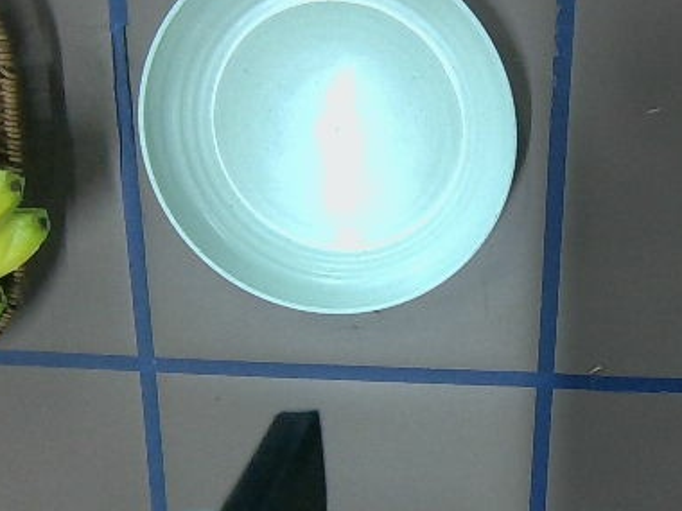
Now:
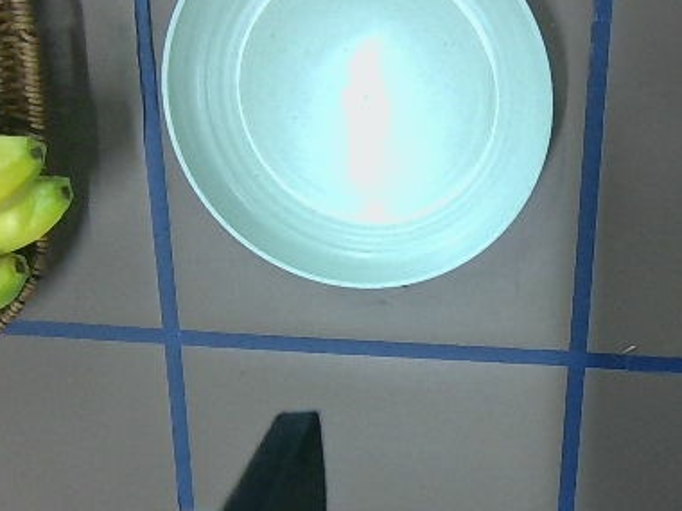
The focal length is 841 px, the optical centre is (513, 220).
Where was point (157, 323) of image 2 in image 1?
[132, 351]
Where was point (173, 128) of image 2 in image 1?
[148, 160]
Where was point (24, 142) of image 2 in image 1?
[3, 175]
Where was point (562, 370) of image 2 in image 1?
[531, 391]
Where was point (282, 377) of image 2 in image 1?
[256, 403]
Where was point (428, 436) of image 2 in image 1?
[400, 459]
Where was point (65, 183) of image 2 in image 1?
[43, 215]
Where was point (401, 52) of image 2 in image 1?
[371, 86]
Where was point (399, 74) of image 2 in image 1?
[369, 107]
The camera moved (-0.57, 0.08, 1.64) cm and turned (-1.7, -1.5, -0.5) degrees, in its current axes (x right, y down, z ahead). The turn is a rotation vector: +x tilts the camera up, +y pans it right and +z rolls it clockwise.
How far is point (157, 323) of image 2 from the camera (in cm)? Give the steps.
Same point in image 1: (132, 351)
Lens distortion: small
With the camera's turn undone = (132, 351) rotated by (1.7, 1.5, 0.5) degrees = (159, 321)
Disparity in x = 159 - 157 = 2 px, too small to triangulate
Estimated depth ≈ 49.0 cm
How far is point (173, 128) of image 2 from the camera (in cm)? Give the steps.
Same point in image 1: (148, 160)
Lens distortion: small
With the camera's turn undone = (148, 160) rotated by (1.7, 1.5, 0.5) degrees = (174, 133)
Disparity in y = 133 - 128 = 5 px, too small to triangulate
Estimated depth ≈ 42.6 cm
